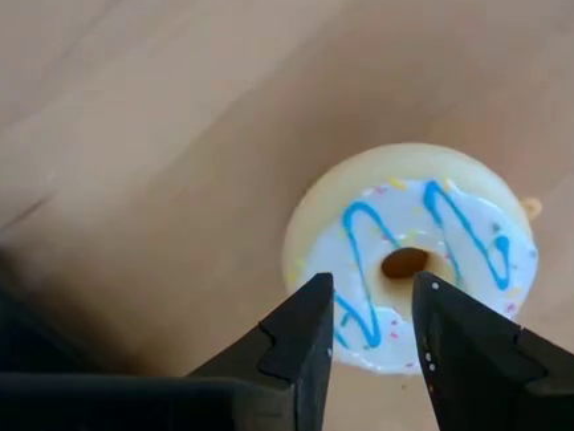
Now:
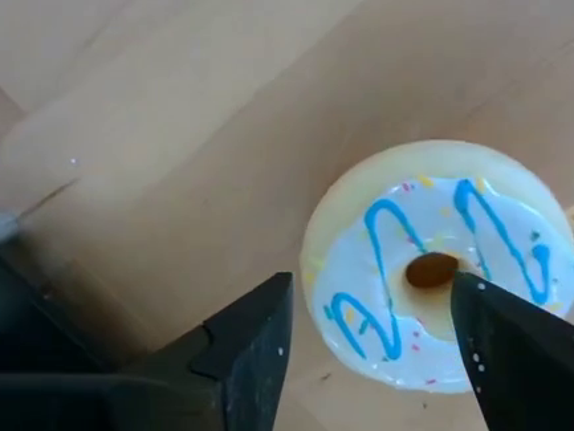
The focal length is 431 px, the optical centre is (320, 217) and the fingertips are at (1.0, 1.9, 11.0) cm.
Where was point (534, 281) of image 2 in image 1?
[497, 269]
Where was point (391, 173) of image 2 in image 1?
[365, 176]
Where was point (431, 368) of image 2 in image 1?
[409, 352]
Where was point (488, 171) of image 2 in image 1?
[452, 172]
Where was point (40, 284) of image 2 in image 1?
[21, 297]
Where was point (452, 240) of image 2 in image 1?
[423, 235]
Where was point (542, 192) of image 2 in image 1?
[501, 189]
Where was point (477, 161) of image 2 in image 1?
[443, 163]
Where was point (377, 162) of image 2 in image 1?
[352, 166]
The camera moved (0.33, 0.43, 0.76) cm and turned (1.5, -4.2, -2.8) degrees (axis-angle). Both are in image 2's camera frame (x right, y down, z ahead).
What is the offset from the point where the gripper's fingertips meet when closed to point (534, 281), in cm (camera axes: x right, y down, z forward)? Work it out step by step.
In image 1: (497, 269)
Lens distortion: small
With the camera's turn undone = (497, 269) rotated by (-1.5, 4.2, 2.8) degrees = (533, 292)
Disparity in y = 292 − 281 = 11 px
Pixels from centre = 292 − 217 = 75 px
Depth = (focal length × move down − pixels from centre × move ahead) ÷ disparity = (431 × 0.43 − 75 × 0.76) ÷ 11 = (185.33 − 57) ÷ 11 = 128.33 ÷ 11 = 11.7 cm
Right of the camera = (x − centre x) × depth ÷ focal length = (534 − 320) × 11.7 ÷ 431 = 5.8 cm
Down from the camera = (y − centre y) × depth ÷ focal length = (281 − 217) × 11.7 ÷ 431 = 1.7 cm
From the fingertips = (right, down, depth) − fingertips = (5.8, 1.7, 11.7) − (1.0, 1.9, 11.0) = (4.8, -0.2, 0.7) cm
Between the fingers? maybe
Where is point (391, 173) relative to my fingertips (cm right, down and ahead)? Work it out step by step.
In image 1: (365, 176)
Lens distortion: small
With the camera's turn undone = (365, 176) rotated by (-1.5, 4.2, 2.8) degrees = (399, 190)
Disparity in y = 190 − 173 = 17 px
Pixels from centre = 190 − 217 = -27 px
Depth = (focal length × move down − pixels from centre × move ahead) ÷ disparity = (431 × 0.43 − (-27) × 0.76) ÷ 17 = (185.33 − (-20.52)) ÷ 17 = 205.85 ÷ 17 = 12.1 cm
Right of the camera = (x − centre x) × depth ÷ focal length = (391 − 320) × 12.1 ÷ 431 = 2.0 cm
Down from the camera = (y − centre y) × depth ÷ focal length = (173 − 217) × 12.1 ÷ 431 = -1.2 cm
From the fingertips = (right, down, depth) − fingertips = (2.0, -1.2, 12.1) − (1.0, 1.9, 11.0) = (1.0, -3.1, 1.1) cm
Between the fingers? no
